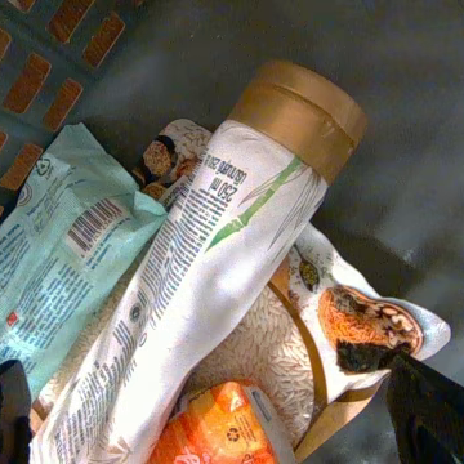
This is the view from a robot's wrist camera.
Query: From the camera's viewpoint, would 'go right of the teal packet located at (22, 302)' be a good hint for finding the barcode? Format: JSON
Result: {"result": "yes"}
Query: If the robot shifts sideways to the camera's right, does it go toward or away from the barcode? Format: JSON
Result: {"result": "away from"}
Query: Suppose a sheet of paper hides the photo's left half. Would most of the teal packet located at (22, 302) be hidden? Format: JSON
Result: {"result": "yes"}
